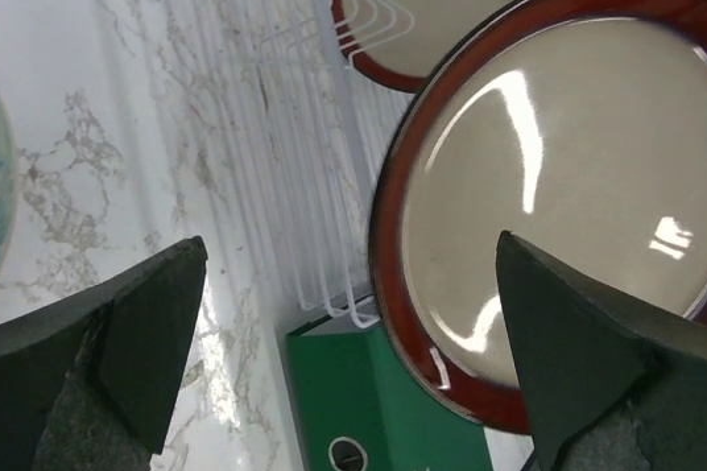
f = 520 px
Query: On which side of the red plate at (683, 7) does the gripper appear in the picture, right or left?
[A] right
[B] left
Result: [B] left
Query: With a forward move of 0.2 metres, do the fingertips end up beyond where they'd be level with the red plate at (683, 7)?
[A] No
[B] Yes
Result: [B] Yes
